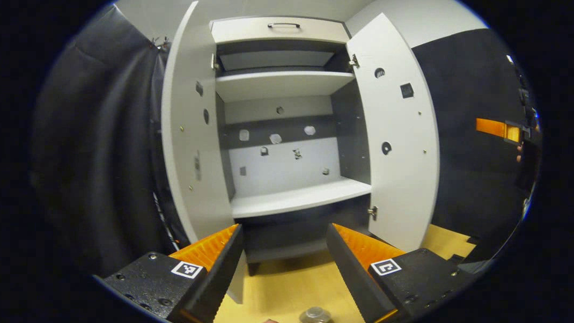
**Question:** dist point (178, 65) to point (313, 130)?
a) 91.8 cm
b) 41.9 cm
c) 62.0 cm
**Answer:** c) 62.0 cm

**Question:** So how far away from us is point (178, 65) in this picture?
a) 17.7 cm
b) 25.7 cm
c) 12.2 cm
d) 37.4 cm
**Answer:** a) 17.7 cm

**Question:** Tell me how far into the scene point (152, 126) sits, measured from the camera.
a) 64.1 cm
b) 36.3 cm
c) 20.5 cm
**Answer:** a) 64.1 cm

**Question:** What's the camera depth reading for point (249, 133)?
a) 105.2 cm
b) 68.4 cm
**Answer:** b) 68.4 cm

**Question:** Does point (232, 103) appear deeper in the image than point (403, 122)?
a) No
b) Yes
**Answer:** b) Yes

